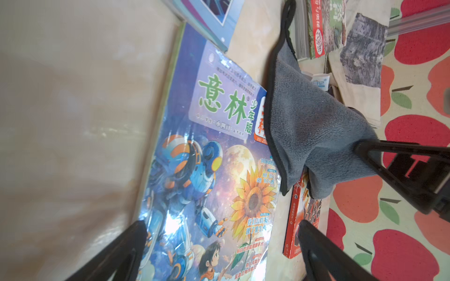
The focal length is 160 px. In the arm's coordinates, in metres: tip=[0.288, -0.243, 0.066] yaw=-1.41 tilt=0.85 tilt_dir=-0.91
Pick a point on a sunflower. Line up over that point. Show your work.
Sunflower: at (253, 200)
Spot straight below the gripper: (180, 199)
Error right in the image: about 0.100 m
Error up in the image: about -0.034 m
Image right, in the arm's axes = (cos(yaw), sin(yaw)) = (cos(-1.41), sin(-1.41)) = (0.160, -0.987)
Image up, in the arm's axes = (-sin(yaw), cos(yaw)) = (0.987, 0.160)
Move = error right * image right + error up * image up = 0.100 * (0.160, -0.987) + (-0.034) * (0.987, 0.160) = (-0.018, -0.104) m
Goal = tip + move = (0.288, -0.243) + (-0.018, -0.104) = (0.270, -0.347) m
Length of the move = sqrt((-0.018)^2 + (-0.104)^2) = 0.106 m
Lined up before the move (within 0.02 m)? 0.106 >= 0.02, so no
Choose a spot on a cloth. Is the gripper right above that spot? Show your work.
Cloth: at (314, 130)
Spot straight below the gripper: (180, 199)
Error right in the image: about 0.161 m
Error up in the image: about 0.048 m
Image right, in the arm's axes = (cos(yaw), sin(yaw)) = (cos(-1.41), sin(-1.41)) = (0.160, -0.987)
Image up, in the arm's axes = (-sin(yaw), cos(yaw)) = (0.987, 0.160)
Move = error right * image right + error up * image up = 0.161 * (0.160, -0.987) + 0.048 * (0.987, 0.160) = (0.073, -0.151) m
Goal = tip + move = (0.288, -0.243) + (0.073, -0.151) = (0.361, -0.394) m
Length of the move = sqrt(0.073^2 + (-0.151)^2) = 0.168 m
Lined up (within 0.02 m)? 0.168 >= 0.02, so no
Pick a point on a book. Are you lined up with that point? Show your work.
Book: at (208, 194)
Spot straight below the gripper: (180, 199)
Error right in the image: about 0.029 m
Error up in the image: about -0.005 m, after correcting for the viewing angle (in raw pixels, the point is above the landing spot)
Image right, in the arm's axes = (cos(yaw), sin(yaw)) = (cos(-1.41), sin(-1.41)) = (0.160, -0.987)
Image up, in the arm's axes = (-sin(yaw), cos(yaw)) = (0.987, 0.160)
Move = error right * image right + error up * image up = 0.029 * (0.160, -0.987) + (-0.005) * (0.987, 0.160) = (0.000, -0.029) m
Goal = tip + move = (0.288, -0.243) + (0.000, -0.029) = (0.288, -0.272) m
Length of the move = sqrt(0.000^2 + (-0.029)^2) = 0.029 m
Lined up (within 0.02 m)? 0.029 >= 0.02, so no
